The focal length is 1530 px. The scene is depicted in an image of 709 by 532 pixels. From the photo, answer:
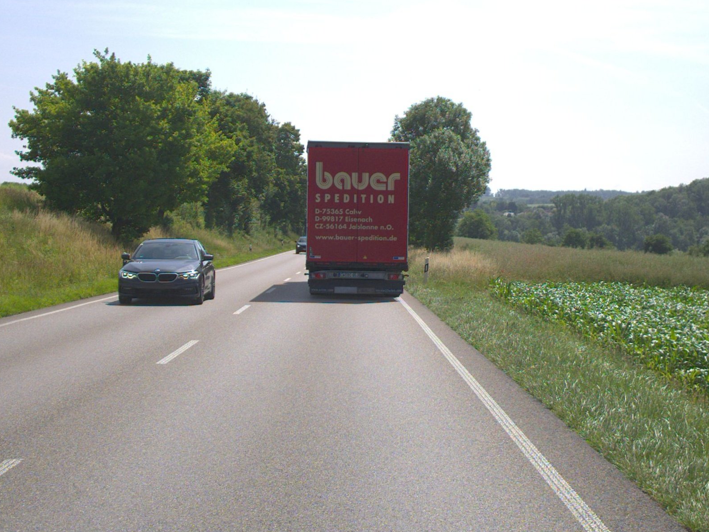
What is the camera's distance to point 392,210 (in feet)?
123

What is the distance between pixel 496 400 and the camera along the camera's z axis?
1444 centimetres

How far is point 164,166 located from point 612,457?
5438 centimetres

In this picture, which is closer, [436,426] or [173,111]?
[436,426]

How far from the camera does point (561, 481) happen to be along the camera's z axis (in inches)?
382

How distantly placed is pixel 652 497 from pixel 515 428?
3262 mm

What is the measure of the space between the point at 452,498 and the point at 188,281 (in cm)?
2601

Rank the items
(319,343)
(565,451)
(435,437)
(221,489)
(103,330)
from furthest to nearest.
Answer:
(103,330), (319,343), (435,437), (565,451), (221,489)

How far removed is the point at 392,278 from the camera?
39.7 m

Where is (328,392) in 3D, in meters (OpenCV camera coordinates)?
(-0.25, 1.21, 14.80)

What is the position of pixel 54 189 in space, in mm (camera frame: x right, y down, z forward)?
(-12863, -3253, 65658)

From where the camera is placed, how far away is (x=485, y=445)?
11.3 metres

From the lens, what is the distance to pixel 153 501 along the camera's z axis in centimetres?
891

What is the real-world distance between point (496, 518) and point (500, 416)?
4.75 m

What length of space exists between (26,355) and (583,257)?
43.2m

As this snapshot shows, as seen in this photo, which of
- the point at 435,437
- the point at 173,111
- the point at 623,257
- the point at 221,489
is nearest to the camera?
the point at 221,489

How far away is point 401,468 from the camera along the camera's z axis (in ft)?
33.1

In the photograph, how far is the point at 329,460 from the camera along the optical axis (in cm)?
1060

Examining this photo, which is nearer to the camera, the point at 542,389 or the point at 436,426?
the point at 436,426

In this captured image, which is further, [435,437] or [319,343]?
[319,343]

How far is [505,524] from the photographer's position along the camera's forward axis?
8.34 meters

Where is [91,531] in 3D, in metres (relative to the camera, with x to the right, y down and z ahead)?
(-1.36, 1.37, 7.94)

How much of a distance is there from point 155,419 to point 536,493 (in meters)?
4.41
